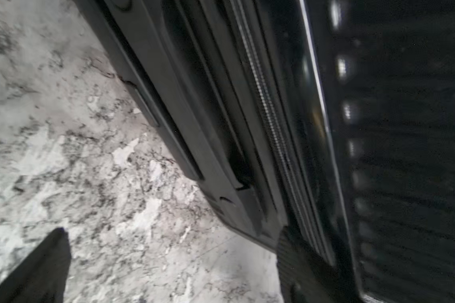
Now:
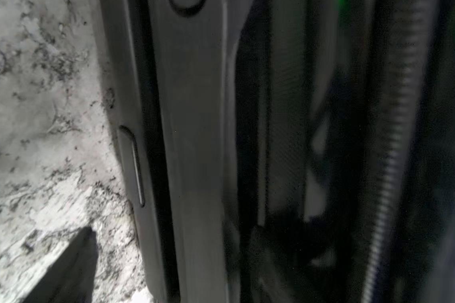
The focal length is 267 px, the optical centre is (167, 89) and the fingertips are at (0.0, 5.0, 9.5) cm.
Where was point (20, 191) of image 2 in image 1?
out of view
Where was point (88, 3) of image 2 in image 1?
out of view
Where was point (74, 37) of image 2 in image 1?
[2, 13]
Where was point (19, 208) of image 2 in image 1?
out of view
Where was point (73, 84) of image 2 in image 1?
[15, 54]
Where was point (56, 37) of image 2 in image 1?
out of view
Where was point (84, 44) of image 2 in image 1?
[14, 17]
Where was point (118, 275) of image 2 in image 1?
[113, 202]
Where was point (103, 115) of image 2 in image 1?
[55, 75]
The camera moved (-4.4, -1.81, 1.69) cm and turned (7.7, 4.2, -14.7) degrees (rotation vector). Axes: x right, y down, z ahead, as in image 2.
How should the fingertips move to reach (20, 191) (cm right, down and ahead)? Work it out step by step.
Same point in image 1: out of view, so can't triangulate
Depth ≈ 11.0 cm
Right of the camera ≈ -6.1 cm
Down from the camera ≈ 4.0 cm
From the fingertips = (right, down, depth) - fingertips = (-6.1, 4.0, 11.0) - (0.0, 5.0, 9.5) = (-6.1, -1.0, 1.5) cm
If I closed now, would that point be between the fingertips? no
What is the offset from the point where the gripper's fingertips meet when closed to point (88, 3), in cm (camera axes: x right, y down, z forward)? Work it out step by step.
Same point in image 1: out of view, so can't triangulate
Depth ≈ 12.3 cm
Right of the camera ≈ -3.6 cm
Down from the camera ≈ -3.7 cm
From the fingertips = (right, down, depth) - fingertips = (-3.6, -3.7, 12.3) - (0.0, 5.0, 9.5) = (-3.6, -8.7, 2.8) cm
If I closed now, would that point be between the fingertips? no
